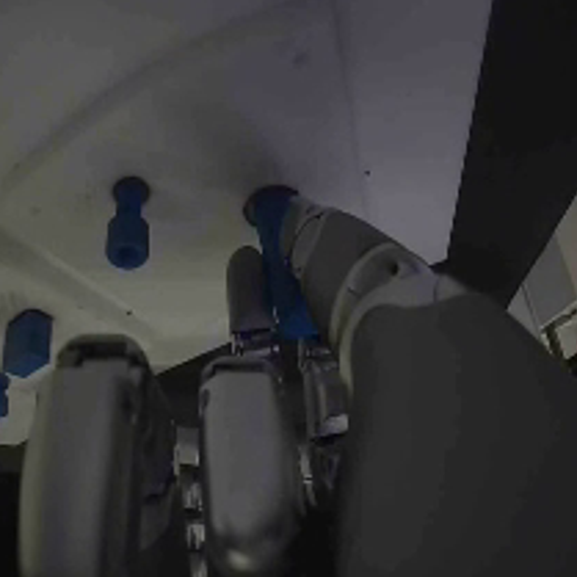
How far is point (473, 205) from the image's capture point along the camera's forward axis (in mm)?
187

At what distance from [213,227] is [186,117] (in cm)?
4.8

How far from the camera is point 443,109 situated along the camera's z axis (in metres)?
0.128

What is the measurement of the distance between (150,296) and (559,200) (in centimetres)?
24.4

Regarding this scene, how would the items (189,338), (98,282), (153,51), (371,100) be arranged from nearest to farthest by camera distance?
(153,51) → (371,100) → (98,282) → (189,338)

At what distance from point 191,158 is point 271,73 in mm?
34

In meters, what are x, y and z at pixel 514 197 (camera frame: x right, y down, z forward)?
(0.127, -0.047, 0.186)

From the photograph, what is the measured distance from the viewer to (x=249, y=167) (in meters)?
0.128

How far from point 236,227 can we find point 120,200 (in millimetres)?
49

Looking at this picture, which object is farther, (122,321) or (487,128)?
(122,321)

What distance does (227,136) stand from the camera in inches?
4.55

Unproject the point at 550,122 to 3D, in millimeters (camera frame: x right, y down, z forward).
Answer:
(116, -68, 139)

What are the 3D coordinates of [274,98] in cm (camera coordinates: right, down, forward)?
(-0.6, -4.5, 10.8)

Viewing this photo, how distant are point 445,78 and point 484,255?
154 millimetres

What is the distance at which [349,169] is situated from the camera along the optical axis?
13.9cm

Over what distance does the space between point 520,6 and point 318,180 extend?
87 mm

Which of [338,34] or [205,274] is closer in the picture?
[338,34]

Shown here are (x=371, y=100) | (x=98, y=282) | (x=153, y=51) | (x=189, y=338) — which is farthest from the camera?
(x=189, y=338)

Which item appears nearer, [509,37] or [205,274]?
[509,37]

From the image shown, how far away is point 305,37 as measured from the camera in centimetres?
9.5

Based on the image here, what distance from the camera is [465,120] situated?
13.4 cm

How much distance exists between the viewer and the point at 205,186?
0.131 m

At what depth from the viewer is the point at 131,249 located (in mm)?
115
